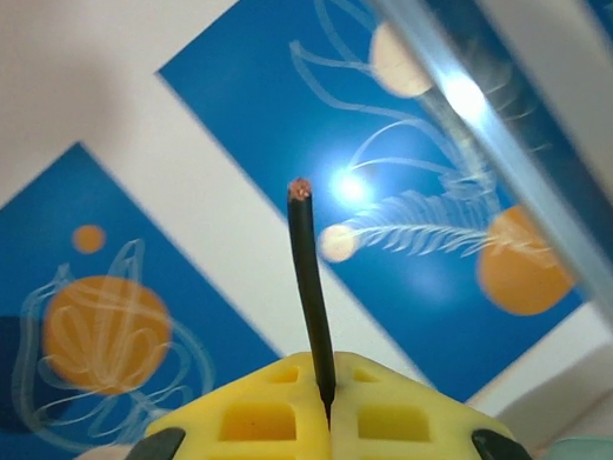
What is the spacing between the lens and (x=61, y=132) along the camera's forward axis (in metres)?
0.559

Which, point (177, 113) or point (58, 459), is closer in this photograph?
point (177, 113)

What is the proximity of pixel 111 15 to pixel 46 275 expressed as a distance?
32.8cm

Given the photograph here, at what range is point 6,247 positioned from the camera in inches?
22.85

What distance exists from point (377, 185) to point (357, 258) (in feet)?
0.328

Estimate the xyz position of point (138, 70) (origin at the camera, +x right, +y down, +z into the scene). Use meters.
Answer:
(-0.201, -0.192, 0.552)

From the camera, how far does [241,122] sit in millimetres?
571

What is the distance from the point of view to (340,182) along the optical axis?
1.948 ft

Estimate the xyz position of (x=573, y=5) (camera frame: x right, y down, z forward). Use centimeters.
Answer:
(20.3, -17.1, 33.5)

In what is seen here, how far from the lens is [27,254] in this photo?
0.584m

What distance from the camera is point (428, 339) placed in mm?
645

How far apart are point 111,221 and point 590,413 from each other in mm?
732

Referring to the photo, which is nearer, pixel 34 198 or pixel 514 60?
pixel 514 60

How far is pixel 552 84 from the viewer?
1.393ft

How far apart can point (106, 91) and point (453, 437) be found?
1.931 feet

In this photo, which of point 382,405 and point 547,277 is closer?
point 382,405

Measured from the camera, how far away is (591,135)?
0.432 metres

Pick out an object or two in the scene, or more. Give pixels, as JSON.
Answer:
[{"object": "black cable", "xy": [312, 282]}]
